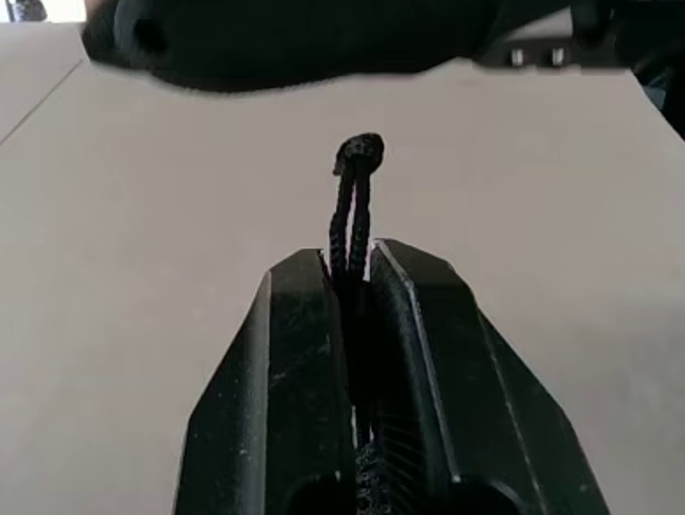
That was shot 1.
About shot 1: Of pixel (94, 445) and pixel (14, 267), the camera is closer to pixel (94, 445).
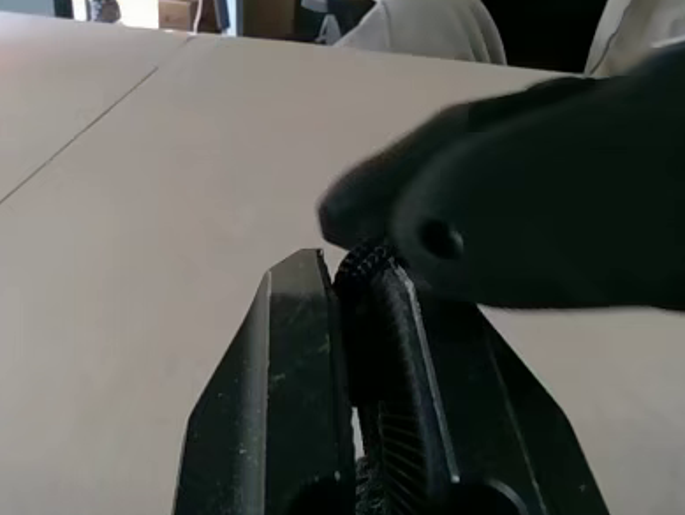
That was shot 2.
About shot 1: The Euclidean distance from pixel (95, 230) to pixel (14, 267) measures 4.1 centimeters.
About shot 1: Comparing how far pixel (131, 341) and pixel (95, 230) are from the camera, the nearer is pixel (131, 341).
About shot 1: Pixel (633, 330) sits 26.7 centimeters from the camera.
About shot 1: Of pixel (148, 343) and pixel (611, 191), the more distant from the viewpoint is pixel (611, 191).
